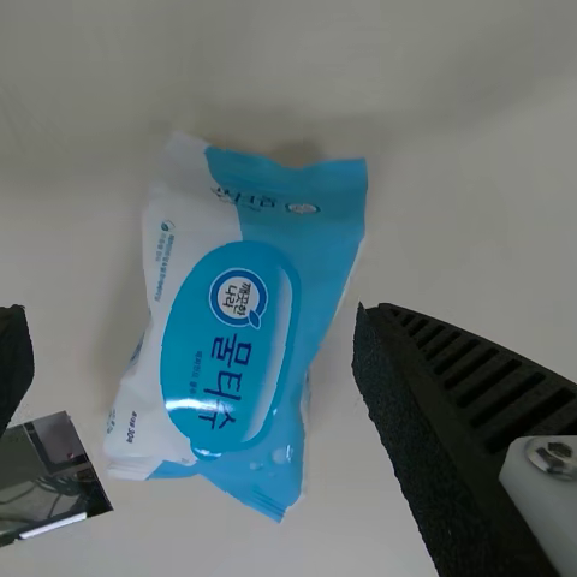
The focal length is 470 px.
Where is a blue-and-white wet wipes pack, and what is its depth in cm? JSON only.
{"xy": [251, 239], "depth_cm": 16.3}
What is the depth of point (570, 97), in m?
0.190
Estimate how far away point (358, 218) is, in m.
0.170
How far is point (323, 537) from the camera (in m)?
0.235
